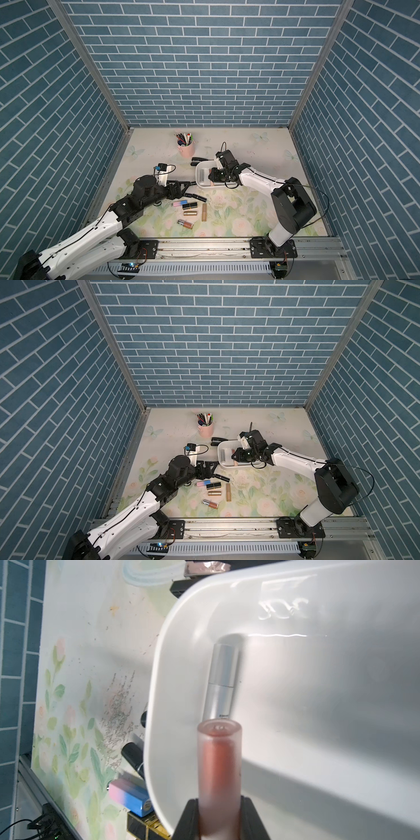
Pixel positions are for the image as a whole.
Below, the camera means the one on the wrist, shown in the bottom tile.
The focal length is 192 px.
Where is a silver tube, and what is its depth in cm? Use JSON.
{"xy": [223, 679], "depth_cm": 16.4}
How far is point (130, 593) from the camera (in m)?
0.270
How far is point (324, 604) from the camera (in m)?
0.121
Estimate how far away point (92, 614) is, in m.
0.324
